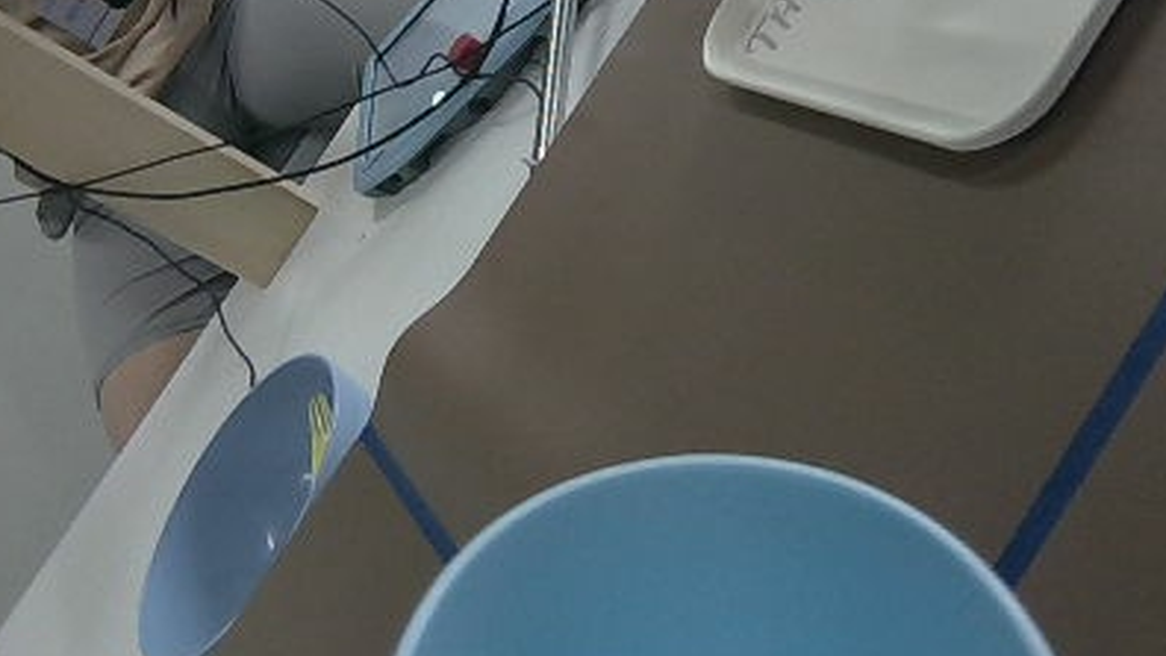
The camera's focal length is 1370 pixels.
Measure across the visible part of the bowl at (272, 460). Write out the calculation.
Actual span ≈ 19.5 cm
Edge pixels: (141, 654), (334, 365)
Span in pixels = sqrt((334 - 141)^2 + (654 - 365)^2) = 348 px
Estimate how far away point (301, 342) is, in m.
1.13
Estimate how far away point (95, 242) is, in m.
1.55
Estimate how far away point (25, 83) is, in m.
1.17
